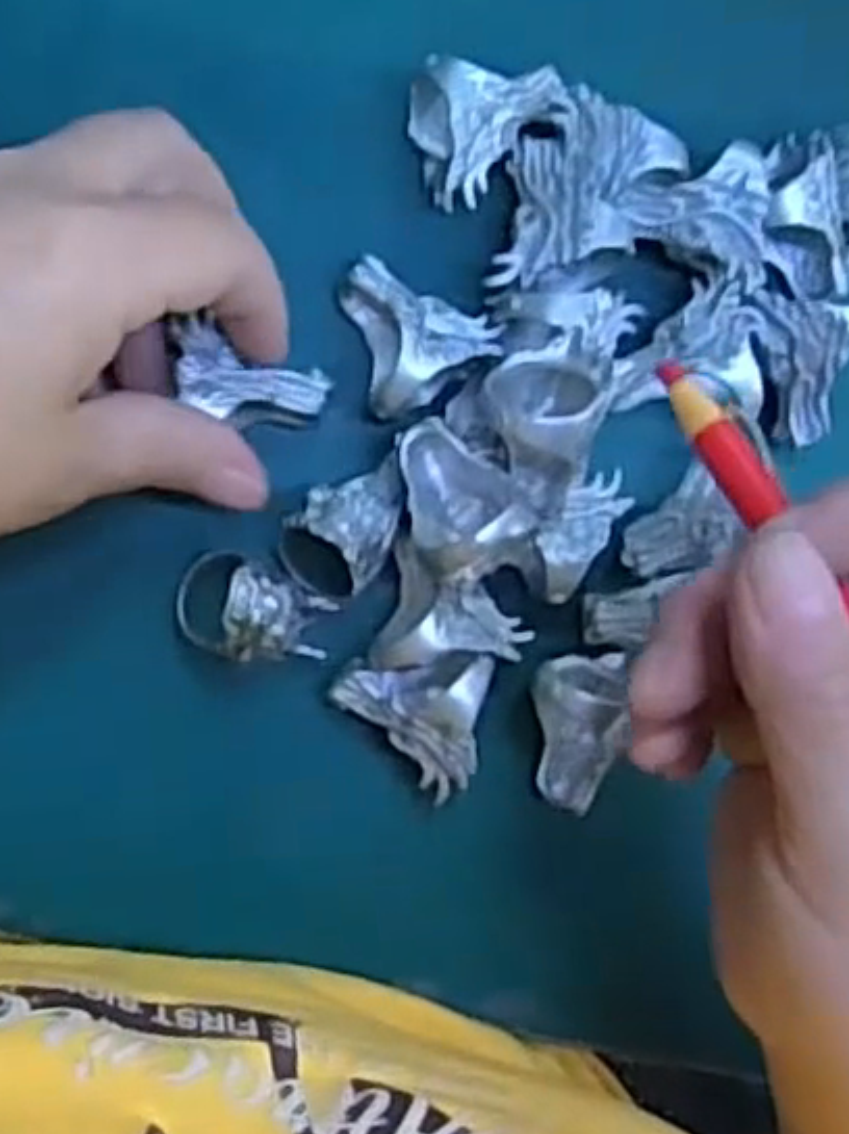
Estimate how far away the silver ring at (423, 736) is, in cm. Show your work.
Edge pixels: (330, 690), (489, 690)
True span ≈ 3.8 cm
Span in the image = 489 - 330 = 159 px
Focal length ≈ 1330 px
Distance from the camera = focal length · true span / span in the image = 1330 · 3.8 / 159 = 31.8 cm
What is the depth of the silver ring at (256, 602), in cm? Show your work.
Edge pixels: (173, 606), (339, 606)
True span ≈ 3.9 cm
Span in the image = 339 - 173 = 166 px
Distance from the camera = focal length · true span / span in the image = 1330 · 3.9 / 166 = 31.2 cm
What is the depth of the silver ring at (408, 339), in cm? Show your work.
Edge pixels: (351, 267), (446, 388)
True span ≈ 3.6 cm
Span in the image = √((446 - 351)² + (388 - 267)²) = 154 px
Distance from the camera = focal length · true span / span in the image = 1330 · 3.6 / 154 = 31.1 cm
